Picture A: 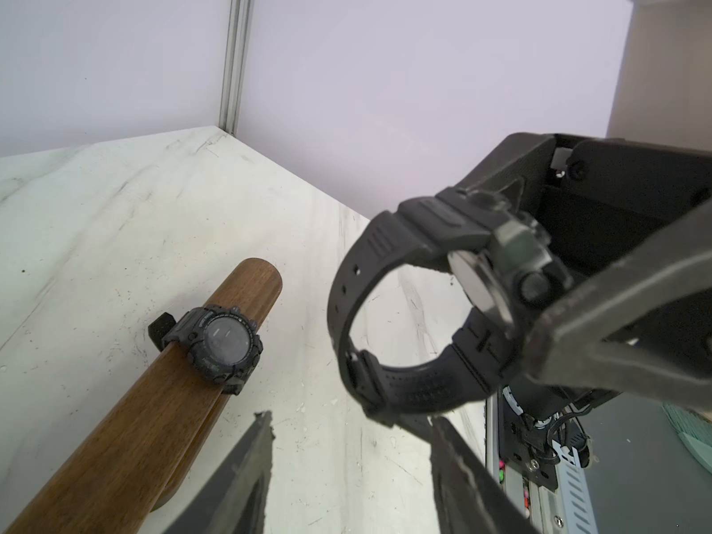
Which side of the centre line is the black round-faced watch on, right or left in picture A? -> Left.
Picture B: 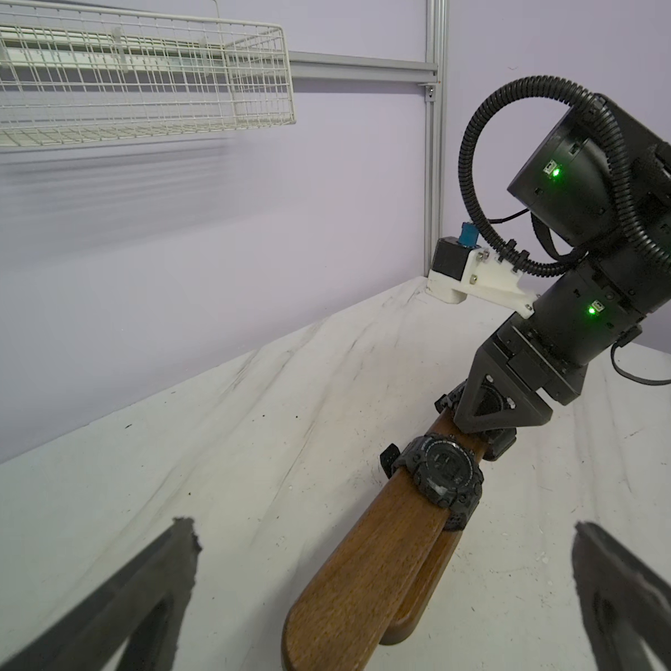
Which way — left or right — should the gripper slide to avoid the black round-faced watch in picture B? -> Left.
